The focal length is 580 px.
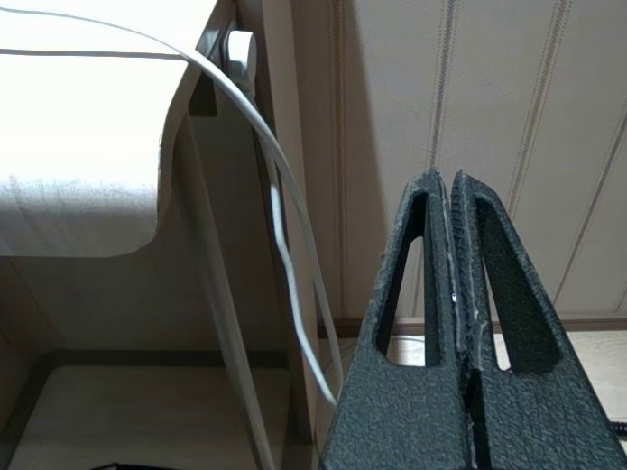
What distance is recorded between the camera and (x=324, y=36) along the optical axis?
24.59 inches

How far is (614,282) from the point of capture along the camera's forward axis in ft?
2.857

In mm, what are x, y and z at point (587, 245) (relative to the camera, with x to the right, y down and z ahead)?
(403, 17, 814)

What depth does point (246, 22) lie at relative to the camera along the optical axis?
16.04 inches

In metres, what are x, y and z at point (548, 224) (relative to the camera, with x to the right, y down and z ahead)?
(0.330, -0.014, 0.783)

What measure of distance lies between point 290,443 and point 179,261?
1.094 ft

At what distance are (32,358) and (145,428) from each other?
0.236 metres

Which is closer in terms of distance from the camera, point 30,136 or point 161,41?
point 30,136

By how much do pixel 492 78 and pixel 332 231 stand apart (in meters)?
0.330

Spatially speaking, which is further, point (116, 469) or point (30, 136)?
point (116, 469)

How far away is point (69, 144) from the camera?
25.6 cm

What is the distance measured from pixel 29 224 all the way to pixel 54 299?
2.491 ft

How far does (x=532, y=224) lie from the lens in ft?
2.589

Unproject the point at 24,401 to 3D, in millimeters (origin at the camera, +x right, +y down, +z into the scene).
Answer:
(-460, 268, 1020)

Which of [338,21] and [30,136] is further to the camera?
[338,21]

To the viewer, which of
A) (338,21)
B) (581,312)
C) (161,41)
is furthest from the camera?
(581,312)

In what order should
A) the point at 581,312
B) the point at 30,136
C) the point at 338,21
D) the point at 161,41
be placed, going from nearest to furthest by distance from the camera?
1. the point at 30,136
2. the point at 161,41
3. the point at 338,21
4. the point at 581,312

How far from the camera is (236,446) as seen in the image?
0.942m

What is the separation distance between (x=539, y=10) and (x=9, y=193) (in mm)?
517

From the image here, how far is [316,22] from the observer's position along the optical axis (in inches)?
24.07

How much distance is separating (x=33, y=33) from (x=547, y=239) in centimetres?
69.3

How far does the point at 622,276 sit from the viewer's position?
86.0 cm

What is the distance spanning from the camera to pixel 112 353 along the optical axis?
1069 mm
